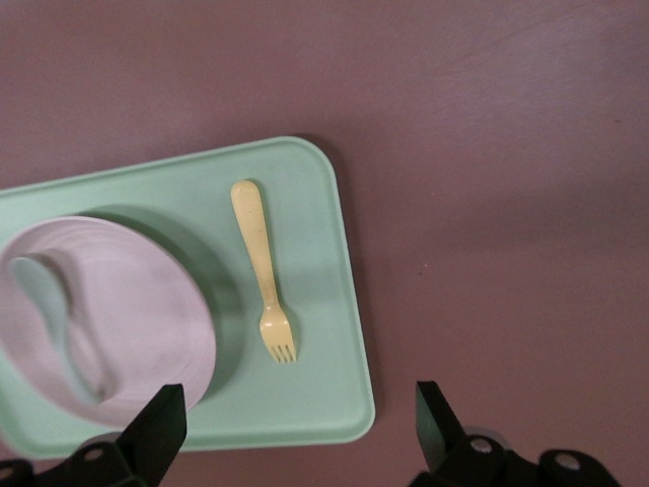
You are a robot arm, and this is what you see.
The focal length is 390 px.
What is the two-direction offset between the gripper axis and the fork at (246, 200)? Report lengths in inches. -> To line the gripper up with the fork at (246, 200) in its own frame, it should move 1.9 in left and 3.1 in up.
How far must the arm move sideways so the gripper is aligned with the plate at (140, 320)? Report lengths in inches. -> Looks like 6.0 in left.
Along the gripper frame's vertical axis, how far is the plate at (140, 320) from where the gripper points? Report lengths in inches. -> The TCP, moving up or down in the gripper's frame to center on the plate at (140, 320), needs to go 1.1 in down.
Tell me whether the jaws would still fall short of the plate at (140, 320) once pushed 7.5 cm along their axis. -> yes
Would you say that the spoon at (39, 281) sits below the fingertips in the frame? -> No.
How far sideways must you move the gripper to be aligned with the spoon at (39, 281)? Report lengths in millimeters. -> 234 mm left to line up with the spoon at (39, 281).
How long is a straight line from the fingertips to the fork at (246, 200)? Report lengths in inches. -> The fingertips are 6.7 in from the fork at (246, 200).
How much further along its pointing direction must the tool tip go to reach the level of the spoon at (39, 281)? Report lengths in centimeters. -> 17.3 cm in the pointing direction.
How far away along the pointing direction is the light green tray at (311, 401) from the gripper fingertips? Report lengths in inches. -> About 7.0 in along the axis.
